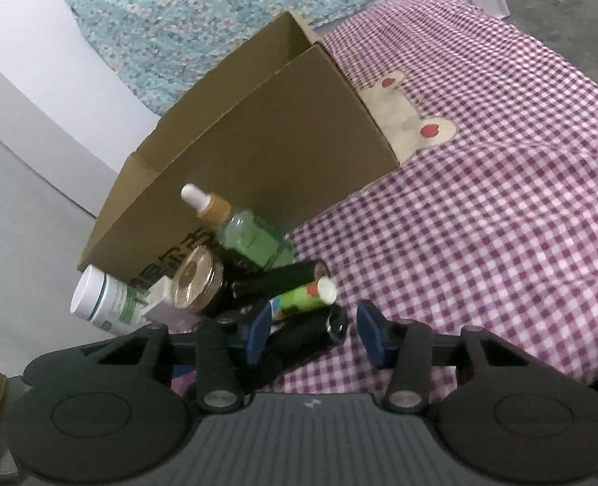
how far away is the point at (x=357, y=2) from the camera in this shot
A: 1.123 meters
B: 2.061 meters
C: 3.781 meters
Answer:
A
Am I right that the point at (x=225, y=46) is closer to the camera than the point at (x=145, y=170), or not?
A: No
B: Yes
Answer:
A
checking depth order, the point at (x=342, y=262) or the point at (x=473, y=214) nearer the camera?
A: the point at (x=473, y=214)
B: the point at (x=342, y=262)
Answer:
A
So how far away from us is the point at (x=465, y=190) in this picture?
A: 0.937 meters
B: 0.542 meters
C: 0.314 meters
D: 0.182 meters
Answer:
D
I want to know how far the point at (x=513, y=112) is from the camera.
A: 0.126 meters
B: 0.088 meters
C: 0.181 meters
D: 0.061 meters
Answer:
C
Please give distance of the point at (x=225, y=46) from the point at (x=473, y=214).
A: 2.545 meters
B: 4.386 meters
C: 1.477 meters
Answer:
C
